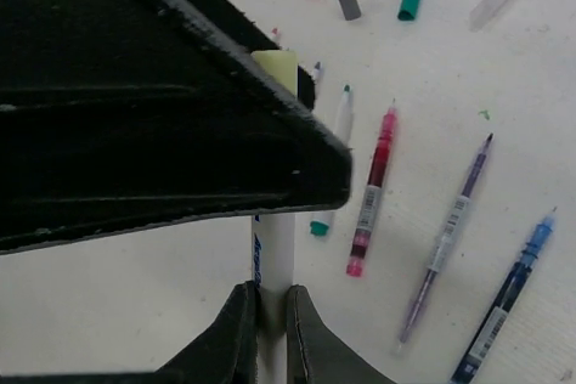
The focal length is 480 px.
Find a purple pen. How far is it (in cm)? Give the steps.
Location: (457, 216)
Edge pixels: (397, 349), (493, 137)
Apparent size = √((493 - 397)² + (349 - 137)²) = 233 px
Actual size ≈ 14.2 cm
Distance from the camera = focal length × actual size / apparent size = 480 × 14.2 / 233 = 29.3 cm
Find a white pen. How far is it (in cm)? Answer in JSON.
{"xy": [344, 119], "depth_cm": 33.9}
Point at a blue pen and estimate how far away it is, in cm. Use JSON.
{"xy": [472, 362], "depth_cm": 25.7}
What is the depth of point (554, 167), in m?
0.276
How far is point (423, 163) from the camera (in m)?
0.307
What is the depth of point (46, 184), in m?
0.088
